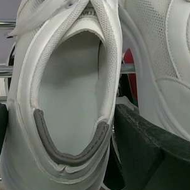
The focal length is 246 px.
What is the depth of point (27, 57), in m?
0.12
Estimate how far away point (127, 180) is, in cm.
11.4
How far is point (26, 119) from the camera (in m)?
0.12
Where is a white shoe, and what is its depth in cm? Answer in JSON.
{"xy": [67, 85], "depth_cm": 15.7}
